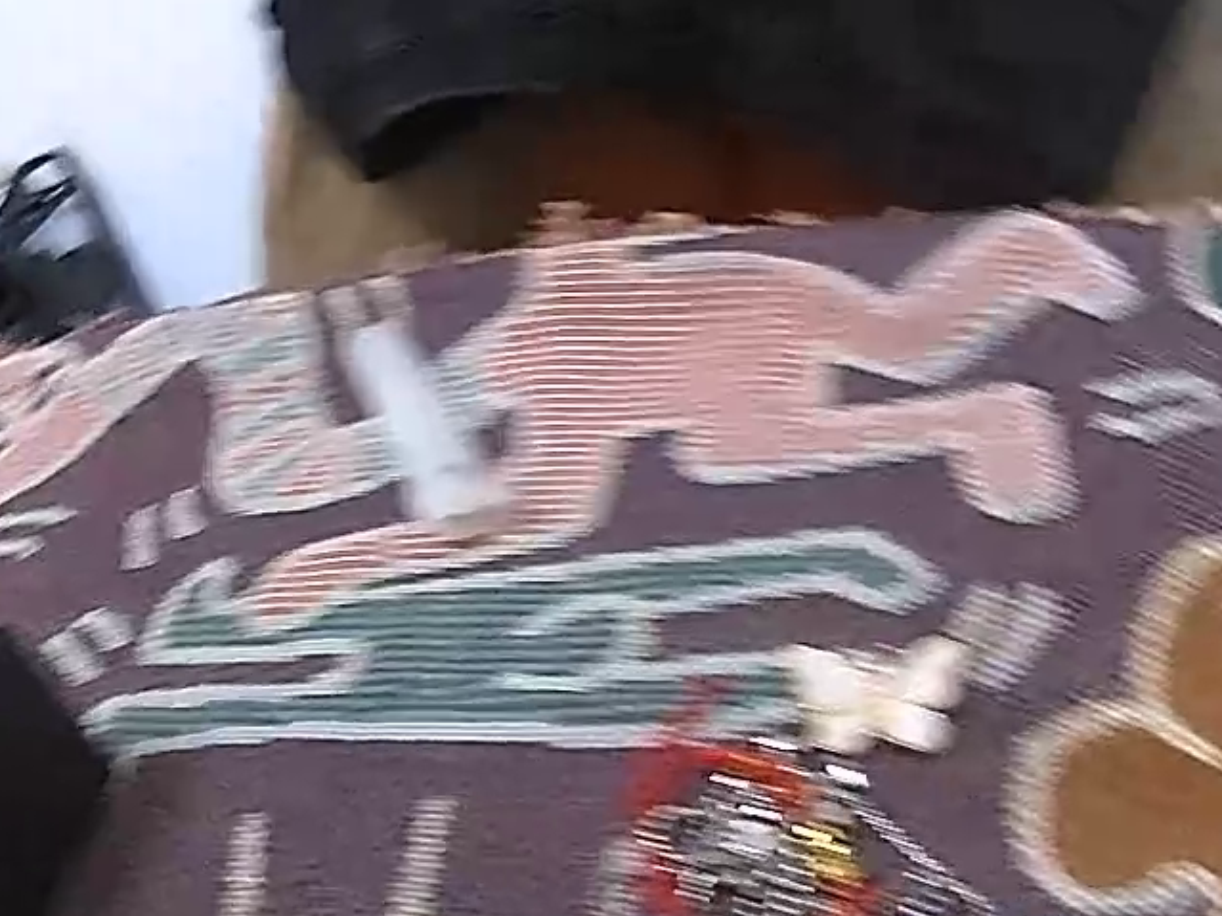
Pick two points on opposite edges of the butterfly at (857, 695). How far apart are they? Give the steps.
Physical span ≈ 3.9 cm
Endpoints: (795, 697), (963, 693)
Span in the image = √((963 - 795)² + (697 - 693)²) = 168 px
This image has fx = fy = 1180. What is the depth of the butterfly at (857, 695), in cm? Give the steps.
Depth = focal length · physical span / span in the image = 1180 · 3.9 / 168 = 27.4 cm
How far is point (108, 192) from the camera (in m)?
1.818
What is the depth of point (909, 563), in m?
0.292
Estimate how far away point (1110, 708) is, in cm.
24.4
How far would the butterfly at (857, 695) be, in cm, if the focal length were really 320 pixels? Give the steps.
Depth = focal length · physical span / span in the image = 320 · 3.9 / 168 = 7.4 cm
